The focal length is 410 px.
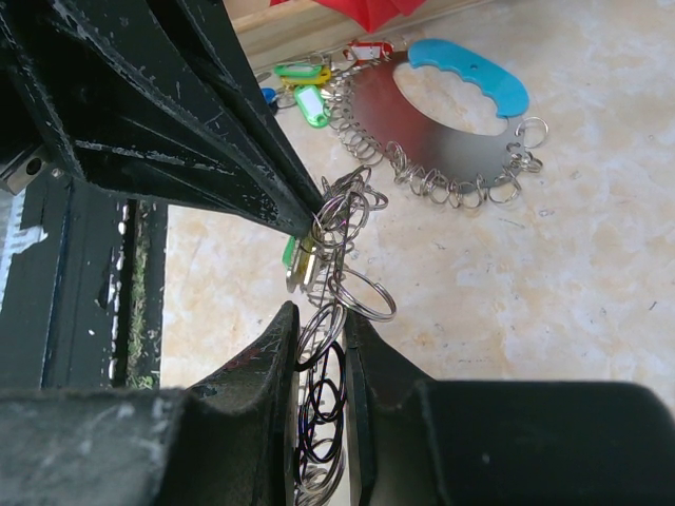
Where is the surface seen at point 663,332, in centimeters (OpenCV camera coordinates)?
(21.2, 4.9, 26.5)

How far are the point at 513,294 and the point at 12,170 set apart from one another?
0.283 m

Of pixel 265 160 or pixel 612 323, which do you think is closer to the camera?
pixel 265 160

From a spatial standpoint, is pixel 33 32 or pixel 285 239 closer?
pixel 33 32

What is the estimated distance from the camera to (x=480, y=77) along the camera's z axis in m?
0.345

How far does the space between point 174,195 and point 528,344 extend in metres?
0.243

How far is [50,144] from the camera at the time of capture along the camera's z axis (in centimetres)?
12.7

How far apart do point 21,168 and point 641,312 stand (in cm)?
33.9

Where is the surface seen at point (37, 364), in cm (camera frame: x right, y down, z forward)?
(-25.1, 9.0, 34.2)

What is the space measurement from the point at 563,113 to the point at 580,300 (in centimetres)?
15.1

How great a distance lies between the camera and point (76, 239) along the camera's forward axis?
0.378m

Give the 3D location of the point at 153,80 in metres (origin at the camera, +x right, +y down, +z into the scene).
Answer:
(-0.045, -0.043, 0.100)

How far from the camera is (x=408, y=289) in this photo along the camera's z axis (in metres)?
0.307

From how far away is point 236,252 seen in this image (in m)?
0.345

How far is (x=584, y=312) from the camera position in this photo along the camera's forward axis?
0.912 ft

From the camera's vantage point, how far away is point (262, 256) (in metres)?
0.339

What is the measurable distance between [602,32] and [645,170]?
0.428 feet

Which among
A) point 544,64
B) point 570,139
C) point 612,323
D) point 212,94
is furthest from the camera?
point 544,64

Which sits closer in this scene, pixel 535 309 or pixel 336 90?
pixel 535 309

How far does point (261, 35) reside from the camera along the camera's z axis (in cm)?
36.2

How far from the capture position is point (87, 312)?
1.159 feet

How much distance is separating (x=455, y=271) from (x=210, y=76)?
23.2 cm

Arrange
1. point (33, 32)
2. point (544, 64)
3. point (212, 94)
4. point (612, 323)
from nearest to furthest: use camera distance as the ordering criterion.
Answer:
point (33, 32) → point (212, 94) → point (612, 323) → point (544, 64)
